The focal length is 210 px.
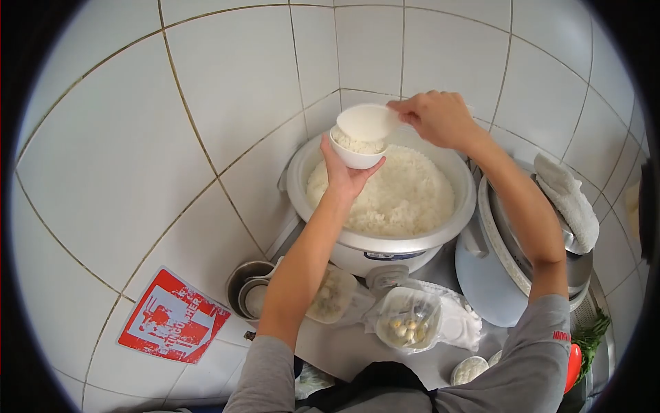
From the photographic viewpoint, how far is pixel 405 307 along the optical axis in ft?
1.521

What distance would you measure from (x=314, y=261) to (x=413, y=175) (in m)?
0.405

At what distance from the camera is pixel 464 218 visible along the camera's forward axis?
0.375 metres

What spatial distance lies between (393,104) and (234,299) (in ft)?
1.744

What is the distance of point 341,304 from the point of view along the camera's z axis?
0.484 meters

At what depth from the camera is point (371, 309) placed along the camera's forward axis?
46.5 centimetres

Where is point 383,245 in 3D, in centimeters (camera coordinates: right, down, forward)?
(8.4, 5.7, 34.5)

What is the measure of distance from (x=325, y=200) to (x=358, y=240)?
88mm

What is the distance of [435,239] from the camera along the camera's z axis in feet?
1.138

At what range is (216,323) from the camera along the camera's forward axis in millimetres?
467

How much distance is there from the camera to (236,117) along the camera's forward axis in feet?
1.349

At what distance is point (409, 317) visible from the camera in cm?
44.4

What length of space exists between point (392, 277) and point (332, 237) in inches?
9.14

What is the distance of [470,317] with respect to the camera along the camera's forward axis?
446 mm

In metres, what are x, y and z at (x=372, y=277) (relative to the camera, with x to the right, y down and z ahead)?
(0.089, 0.152, 0.466)

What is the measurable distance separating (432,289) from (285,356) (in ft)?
1.562

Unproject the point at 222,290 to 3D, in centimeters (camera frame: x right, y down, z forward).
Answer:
(-28.9, 20.5, 46.4)
